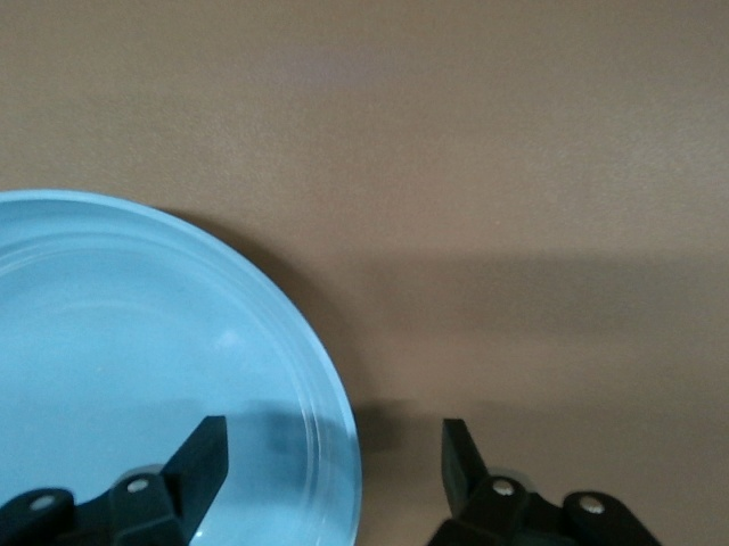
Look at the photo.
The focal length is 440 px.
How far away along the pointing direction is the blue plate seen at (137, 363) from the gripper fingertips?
0.008 meters
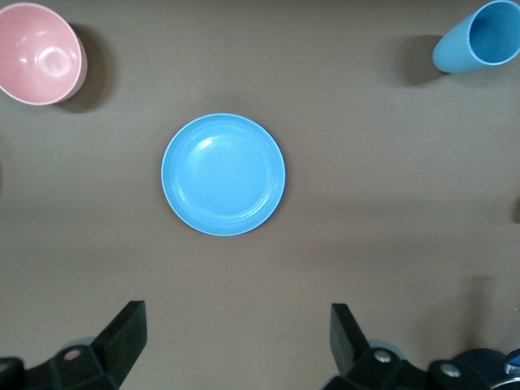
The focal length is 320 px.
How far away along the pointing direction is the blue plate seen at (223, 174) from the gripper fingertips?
0.373 meters
